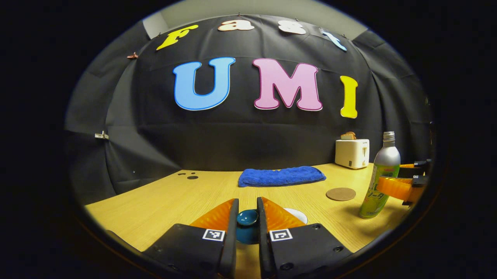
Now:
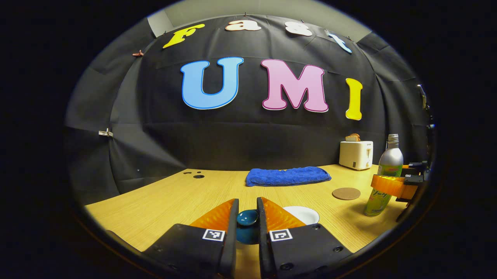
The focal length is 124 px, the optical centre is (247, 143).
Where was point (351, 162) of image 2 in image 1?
[347, 161]
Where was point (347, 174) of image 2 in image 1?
[342, 174]
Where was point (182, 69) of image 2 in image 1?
[175, 70]
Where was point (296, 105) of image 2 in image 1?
[288, 104]
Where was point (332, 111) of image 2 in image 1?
[326, 110]
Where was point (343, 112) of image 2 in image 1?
[338, 110]
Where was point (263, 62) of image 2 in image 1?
[255, 61]
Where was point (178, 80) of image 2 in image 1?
[170, 81]
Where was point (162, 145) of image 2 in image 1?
[156, 147]
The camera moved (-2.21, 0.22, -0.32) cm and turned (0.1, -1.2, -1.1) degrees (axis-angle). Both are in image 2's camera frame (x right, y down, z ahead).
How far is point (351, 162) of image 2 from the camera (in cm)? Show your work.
Same point in image 1: (347, 161)
Lens distortion: too large to triangulate
Depth ≈ 48.1 cm
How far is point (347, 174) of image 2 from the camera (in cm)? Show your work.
Same point in image 1: (342, 174)
Lens distortion: too large to triangulate
Depth ≈ 41.6 cm
